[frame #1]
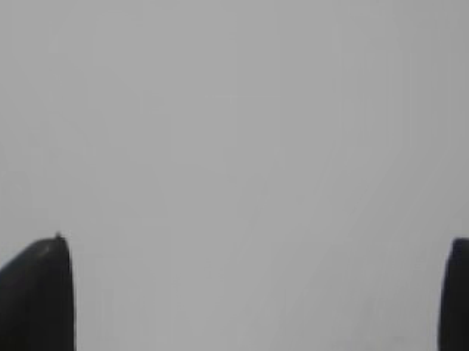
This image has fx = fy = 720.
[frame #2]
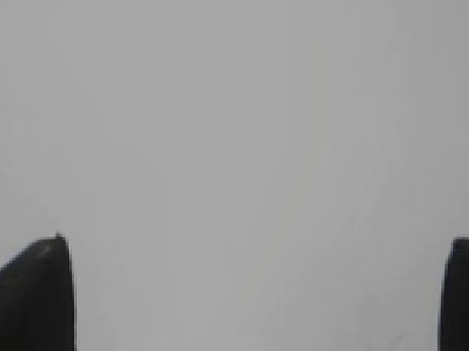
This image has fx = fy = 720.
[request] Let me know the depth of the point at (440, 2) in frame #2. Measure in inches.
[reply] 16.6
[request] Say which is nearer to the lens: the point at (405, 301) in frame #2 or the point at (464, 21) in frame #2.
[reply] point at (405, 301) in frame #2
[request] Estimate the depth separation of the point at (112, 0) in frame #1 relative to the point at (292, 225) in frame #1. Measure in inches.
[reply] 3.3
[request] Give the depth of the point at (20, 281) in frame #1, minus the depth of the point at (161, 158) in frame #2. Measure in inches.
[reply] -10.4
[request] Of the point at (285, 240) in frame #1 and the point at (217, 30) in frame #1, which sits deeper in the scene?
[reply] point at (217, 30) in frame #1
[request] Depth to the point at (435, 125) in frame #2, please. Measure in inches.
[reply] 14.7
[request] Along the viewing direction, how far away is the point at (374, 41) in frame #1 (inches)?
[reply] 16.0
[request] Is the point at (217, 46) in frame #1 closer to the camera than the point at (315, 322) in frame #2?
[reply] nope
